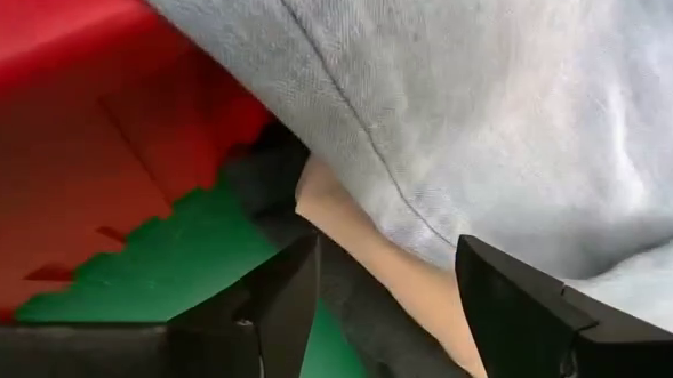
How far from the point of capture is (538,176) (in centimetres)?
18.0

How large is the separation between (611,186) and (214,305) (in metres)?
0.209

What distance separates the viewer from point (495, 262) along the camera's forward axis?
82 millimetres

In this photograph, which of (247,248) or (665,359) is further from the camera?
(247,248)

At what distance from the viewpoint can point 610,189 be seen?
189mm

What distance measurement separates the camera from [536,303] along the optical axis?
0.064m

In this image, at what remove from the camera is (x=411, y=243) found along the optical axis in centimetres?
16.2

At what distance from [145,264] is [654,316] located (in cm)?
28.5

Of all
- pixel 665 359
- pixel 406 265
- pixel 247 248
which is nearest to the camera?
pixel 665 359

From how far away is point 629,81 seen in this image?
17.8 centimetres

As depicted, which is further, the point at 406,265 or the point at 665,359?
the point at 406,265

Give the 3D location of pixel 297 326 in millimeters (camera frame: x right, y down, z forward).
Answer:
(-9, 30, 82)

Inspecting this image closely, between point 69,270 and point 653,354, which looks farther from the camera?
point 69,270

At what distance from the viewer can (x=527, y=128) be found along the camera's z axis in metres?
0.174

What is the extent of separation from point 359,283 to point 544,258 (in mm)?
98

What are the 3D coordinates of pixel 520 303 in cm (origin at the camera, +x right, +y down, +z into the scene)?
(3.5, 2.2, 6.9)

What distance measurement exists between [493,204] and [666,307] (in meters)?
0.107

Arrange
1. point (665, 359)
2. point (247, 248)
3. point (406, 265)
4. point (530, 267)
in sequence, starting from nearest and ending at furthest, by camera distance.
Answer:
1. point (665, 359)
2. point (530, 267)
3. point (406, 265)
4. point (247, 248)

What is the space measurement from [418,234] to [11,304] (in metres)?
0.204

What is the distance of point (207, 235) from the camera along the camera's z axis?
0.811 ft

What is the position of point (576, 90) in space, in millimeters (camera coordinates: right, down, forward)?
(118, -48, 177)

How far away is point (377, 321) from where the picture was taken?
0.664ft
